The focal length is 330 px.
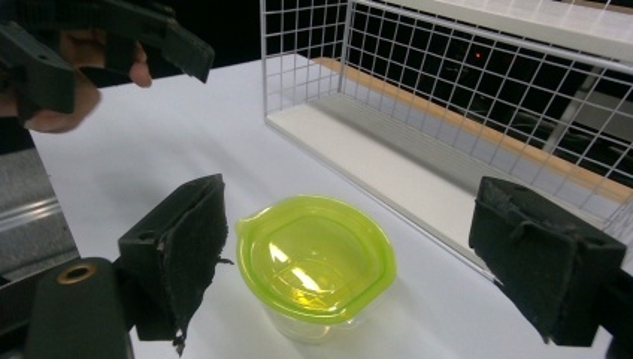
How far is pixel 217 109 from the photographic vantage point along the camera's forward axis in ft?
1.630

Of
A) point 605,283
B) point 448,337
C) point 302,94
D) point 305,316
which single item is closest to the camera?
point 605,283

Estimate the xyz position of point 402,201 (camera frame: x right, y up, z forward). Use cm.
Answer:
(9.2, -2.2, 34.1)

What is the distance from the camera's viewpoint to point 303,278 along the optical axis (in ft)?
0.687

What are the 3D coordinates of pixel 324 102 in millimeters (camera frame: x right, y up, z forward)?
(15, 123, 512)

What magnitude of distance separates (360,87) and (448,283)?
42.3cm

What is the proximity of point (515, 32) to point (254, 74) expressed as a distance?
0.494m

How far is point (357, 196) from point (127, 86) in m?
0.441

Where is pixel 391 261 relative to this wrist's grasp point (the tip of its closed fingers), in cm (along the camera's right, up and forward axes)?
(4.2, -4.6, 10.4)

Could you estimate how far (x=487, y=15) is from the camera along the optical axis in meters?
0.214

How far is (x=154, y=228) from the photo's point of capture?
6.5cm

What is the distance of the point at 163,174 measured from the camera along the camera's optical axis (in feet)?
1.210

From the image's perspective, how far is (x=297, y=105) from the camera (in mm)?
497

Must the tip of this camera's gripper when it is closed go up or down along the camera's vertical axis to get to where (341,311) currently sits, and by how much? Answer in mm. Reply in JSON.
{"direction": "down", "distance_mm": 66}

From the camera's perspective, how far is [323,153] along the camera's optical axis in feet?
1.316

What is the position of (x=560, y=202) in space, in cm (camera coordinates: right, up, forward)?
(27.8, -2.5, 36.4)

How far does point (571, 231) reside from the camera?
6.5cm

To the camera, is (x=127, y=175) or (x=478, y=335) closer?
(x=478, y=335)

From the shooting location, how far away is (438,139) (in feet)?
1.460

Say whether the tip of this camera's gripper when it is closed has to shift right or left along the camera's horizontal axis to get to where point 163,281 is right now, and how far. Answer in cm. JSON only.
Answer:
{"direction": "left", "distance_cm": 3.9}

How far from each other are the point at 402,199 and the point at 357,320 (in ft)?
0.467

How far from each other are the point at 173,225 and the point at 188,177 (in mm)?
322

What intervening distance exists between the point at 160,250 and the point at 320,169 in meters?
0.340

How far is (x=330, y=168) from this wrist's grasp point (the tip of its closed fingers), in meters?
0.285

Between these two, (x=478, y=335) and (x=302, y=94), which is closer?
(x=478, y=335)

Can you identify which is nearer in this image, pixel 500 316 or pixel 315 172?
pixel 500 316

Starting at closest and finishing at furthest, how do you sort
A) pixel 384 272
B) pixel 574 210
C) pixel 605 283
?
pixel 605 283 → pixel 384 272 → pixel 574 210
